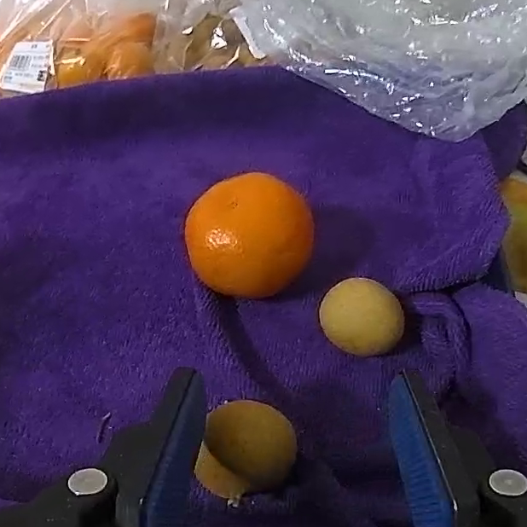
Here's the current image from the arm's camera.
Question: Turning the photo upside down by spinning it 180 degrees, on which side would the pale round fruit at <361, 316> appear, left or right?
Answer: left

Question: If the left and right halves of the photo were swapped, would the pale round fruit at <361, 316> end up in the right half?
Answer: no

